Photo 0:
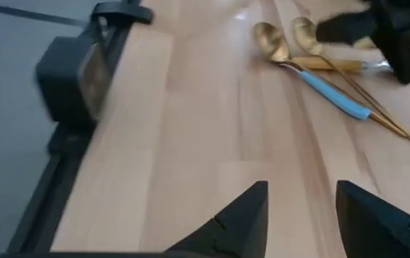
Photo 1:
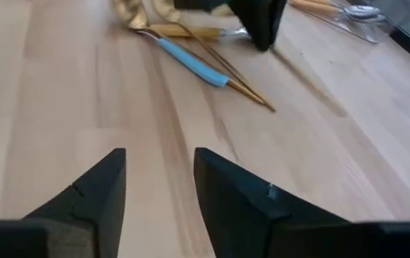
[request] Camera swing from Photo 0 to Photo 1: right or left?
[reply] right
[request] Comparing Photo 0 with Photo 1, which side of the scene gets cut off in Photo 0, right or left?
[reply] right
